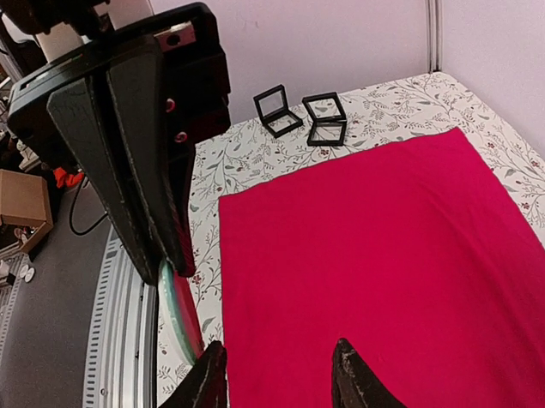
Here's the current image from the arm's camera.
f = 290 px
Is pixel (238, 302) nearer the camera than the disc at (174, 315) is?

No.

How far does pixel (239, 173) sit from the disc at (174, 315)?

48.7 centimetres.

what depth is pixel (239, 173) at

55.2 centimetres.

